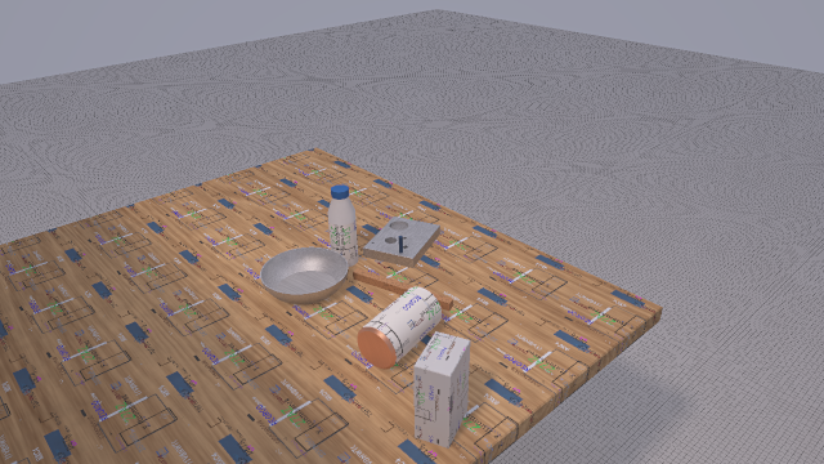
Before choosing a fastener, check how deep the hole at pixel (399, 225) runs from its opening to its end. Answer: ~0.7 cm
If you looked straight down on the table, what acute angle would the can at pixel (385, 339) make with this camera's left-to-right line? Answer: ~55°
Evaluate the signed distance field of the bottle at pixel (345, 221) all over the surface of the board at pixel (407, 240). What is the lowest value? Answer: ~1.0 cm
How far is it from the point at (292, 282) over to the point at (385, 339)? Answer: ~27.6 cm
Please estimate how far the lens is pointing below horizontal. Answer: ~29°
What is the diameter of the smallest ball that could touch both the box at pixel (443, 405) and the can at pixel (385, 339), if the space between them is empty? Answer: ~6.8 cm
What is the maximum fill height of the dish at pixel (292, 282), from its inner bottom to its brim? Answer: ~3.4 cm
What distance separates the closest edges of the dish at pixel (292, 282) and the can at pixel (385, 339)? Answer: ~10.9 cm
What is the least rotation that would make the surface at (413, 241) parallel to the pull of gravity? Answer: ~90°
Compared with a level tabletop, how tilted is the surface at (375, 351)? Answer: ~90°
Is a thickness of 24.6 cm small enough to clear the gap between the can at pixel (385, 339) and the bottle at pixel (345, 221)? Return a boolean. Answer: false
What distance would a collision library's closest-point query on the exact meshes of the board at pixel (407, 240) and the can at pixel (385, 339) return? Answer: ~13.8 cm
